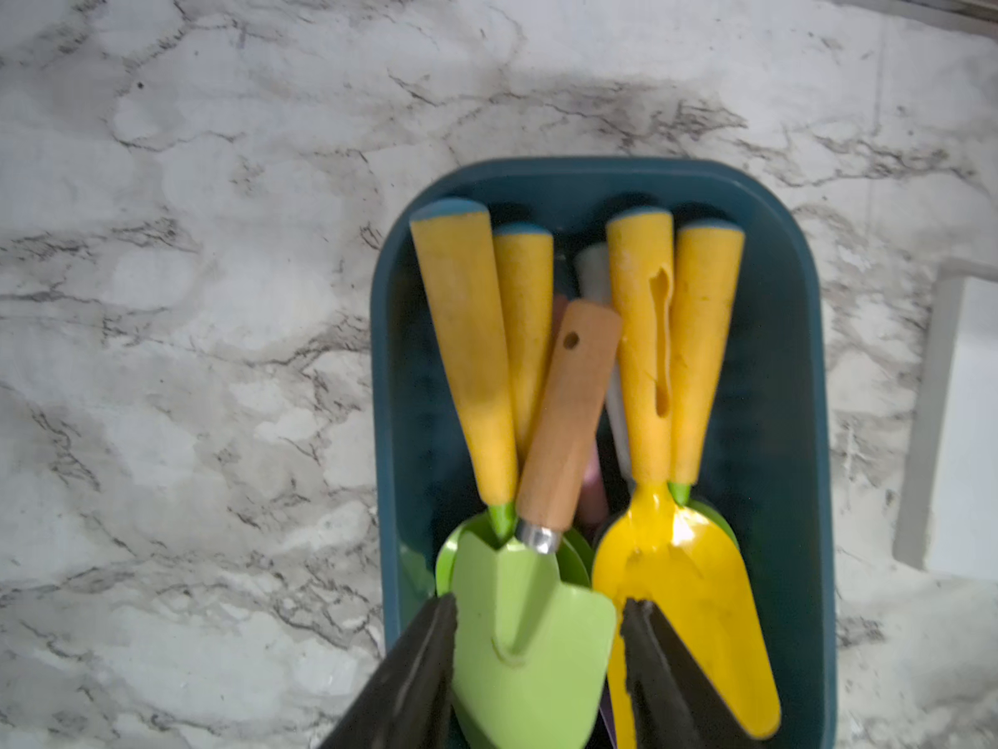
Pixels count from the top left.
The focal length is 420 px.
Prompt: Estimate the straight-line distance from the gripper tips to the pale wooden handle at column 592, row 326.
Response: 9.6 cm

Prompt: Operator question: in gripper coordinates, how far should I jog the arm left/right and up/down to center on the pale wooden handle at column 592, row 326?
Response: right by 2.1 cm, then up by 3.4 cm

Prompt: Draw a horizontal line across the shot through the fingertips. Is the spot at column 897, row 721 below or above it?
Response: below

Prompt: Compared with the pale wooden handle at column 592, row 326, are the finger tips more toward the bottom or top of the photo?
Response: bottom

